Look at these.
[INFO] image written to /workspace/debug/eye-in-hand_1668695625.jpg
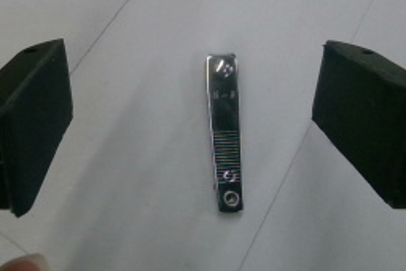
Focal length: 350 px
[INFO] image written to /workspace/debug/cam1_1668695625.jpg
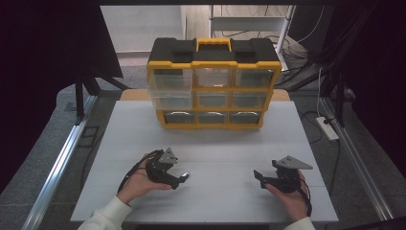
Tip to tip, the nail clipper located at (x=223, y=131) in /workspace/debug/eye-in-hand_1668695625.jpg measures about 57 millimetres.
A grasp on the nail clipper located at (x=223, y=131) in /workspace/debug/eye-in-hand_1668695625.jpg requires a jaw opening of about 10 millimetres.
